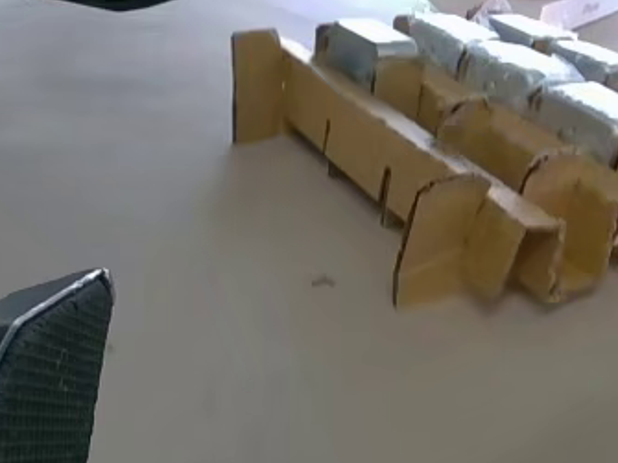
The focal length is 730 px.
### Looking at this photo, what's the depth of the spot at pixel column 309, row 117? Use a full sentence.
In this image, the depth of the spot at pixel column 309, row 117 is roughly 31.6 centimetres.

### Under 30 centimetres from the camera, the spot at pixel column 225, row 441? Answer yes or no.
yes

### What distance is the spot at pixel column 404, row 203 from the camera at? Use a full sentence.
From the look of it, the spot at pixel column 404, row 203 is 26.4 centimetres from the camera.

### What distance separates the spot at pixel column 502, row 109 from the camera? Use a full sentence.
From where the picture was taken, the spot at pixel column 502, row 109 is about 27.8 centimetres away.

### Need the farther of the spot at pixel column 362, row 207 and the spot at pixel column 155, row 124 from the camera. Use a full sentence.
Between the spot at pixel column 362, row 207 and the spot at pixel column 155, row 124, the object deeper in the scene is the spot at pixel column 155, row 124.

